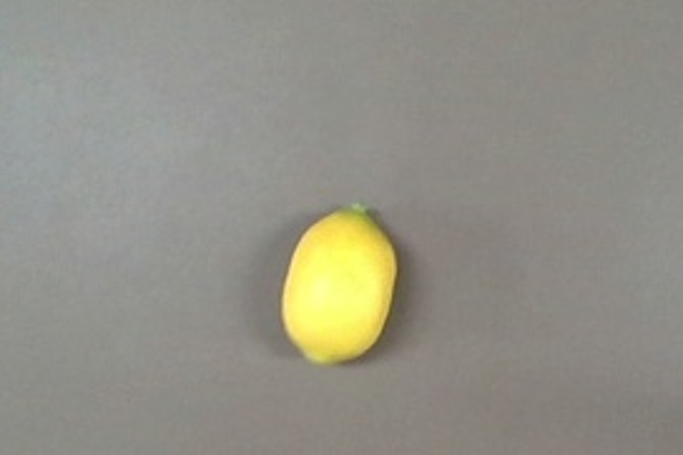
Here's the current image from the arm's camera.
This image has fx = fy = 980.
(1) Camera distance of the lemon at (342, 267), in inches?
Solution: The camera is 20.9 inches from the lemon at (342, 267).
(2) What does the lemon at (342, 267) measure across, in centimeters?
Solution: 5.7 centimeters
